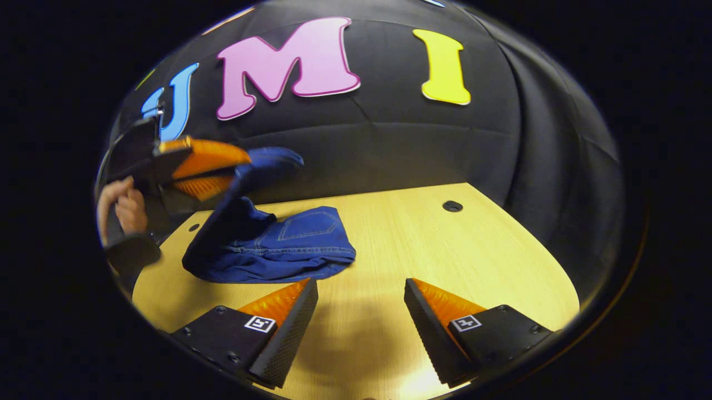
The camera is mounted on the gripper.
blue jeans pixel = [288, 244]
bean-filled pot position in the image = No bean-filled pot visible.
farther of the point at [489, 295] and the wooden table @ [423, 244] = The wooden table @ [423, 244].
black cloth wall pixel = [389, 145]
